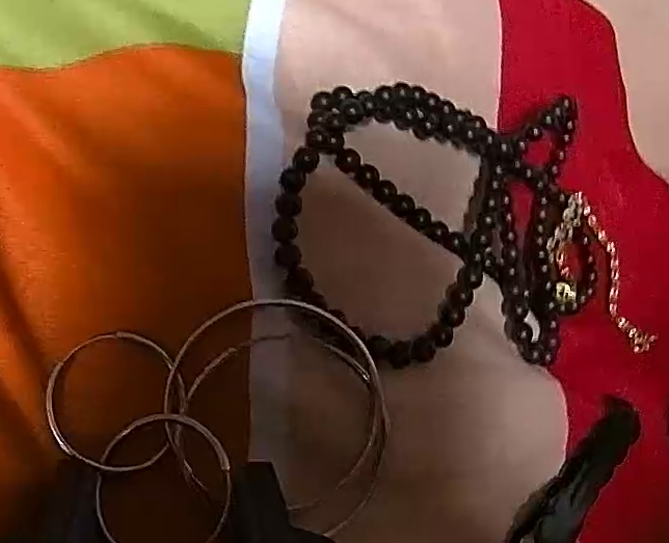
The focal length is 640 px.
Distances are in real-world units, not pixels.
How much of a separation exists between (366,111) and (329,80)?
0.012m

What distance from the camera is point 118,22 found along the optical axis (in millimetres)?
146

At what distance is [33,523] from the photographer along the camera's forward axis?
0.085 m

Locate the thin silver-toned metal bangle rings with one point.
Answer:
[218,430]

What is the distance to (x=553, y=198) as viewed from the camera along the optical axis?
189 mm

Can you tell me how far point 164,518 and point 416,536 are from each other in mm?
55

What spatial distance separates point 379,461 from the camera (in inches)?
5.22

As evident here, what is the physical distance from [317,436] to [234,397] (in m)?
0.020

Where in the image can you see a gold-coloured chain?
(612, 265)

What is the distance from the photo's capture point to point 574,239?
0.195 m

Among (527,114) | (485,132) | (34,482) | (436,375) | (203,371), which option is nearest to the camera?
(34,482)

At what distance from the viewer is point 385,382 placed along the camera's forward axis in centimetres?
13.9

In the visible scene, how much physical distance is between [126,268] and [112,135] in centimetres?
3.3

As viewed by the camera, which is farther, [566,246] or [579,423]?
[566,246]

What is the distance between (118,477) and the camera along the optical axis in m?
0.105

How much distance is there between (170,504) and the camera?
108 millimetres

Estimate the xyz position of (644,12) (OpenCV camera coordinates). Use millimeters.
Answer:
(139, -108, 234)

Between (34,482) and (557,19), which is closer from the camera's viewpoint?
(34,482)

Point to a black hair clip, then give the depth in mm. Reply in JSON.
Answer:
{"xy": [571, 497], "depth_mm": 143}

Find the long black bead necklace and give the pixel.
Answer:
[416, 233]

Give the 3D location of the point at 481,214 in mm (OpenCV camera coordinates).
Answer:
(39, -15, 164)
